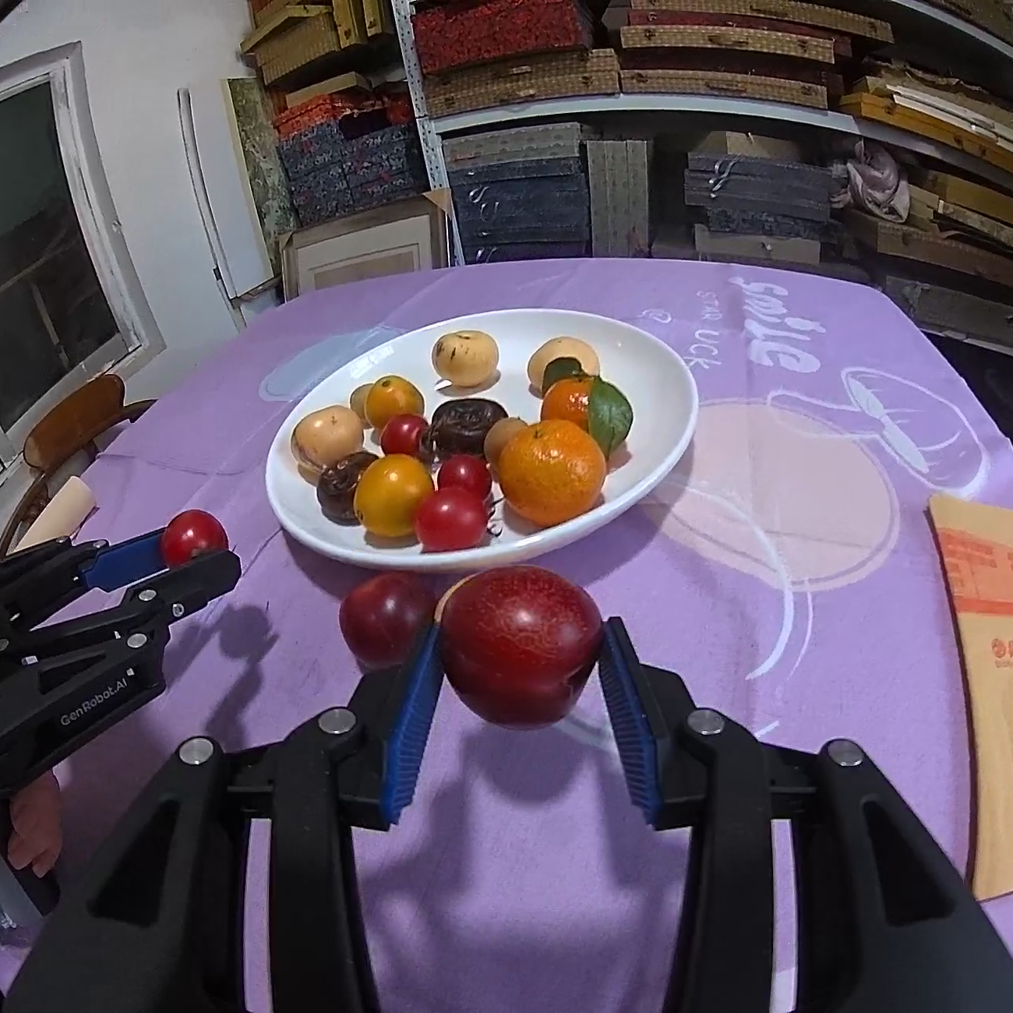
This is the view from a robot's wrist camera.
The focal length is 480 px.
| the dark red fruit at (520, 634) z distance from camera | 101 millimeters |
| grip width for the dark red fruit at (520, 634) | 37 millimeters |
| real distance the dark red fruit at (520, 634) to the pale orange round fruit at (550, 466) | 109 millimeters |
